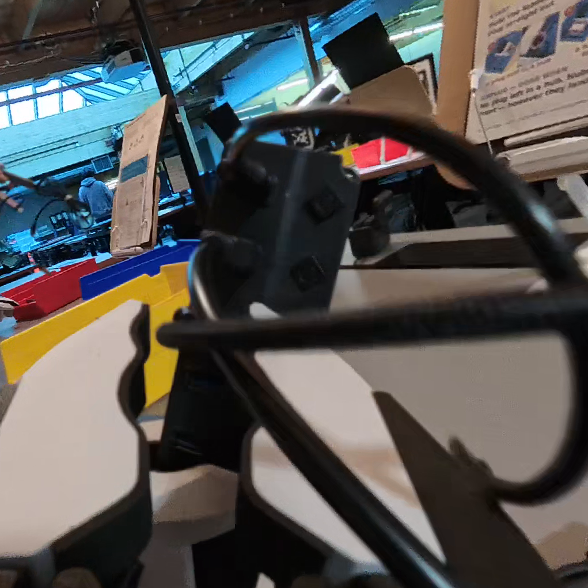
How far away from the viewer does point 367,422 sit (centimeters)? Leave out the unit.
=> 9.0
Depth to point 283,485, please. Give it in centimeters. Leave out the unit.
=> 7.3
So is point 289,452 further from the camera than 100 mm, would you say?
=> No.
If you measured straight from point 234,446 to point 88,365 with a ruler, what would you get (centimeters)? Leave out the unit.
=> 7.4
